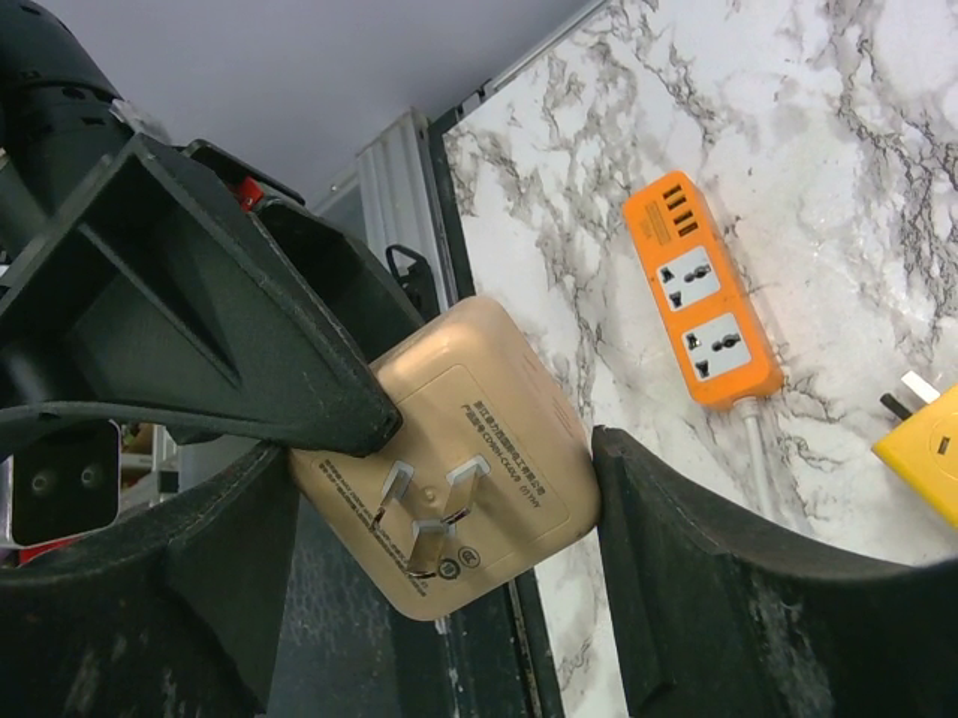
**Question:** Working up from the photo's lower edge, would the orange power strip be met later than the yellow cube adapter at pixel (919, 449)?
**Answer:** yes

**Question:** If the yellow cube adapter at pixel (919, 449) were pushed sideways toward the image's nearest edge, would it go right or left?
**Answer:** right

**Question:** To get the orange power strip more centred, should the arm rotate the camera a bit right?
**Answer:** yes

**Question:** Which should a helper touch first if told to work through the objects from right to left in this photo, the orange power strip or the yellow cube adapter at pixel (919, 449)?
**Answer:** the yellow cube adapter

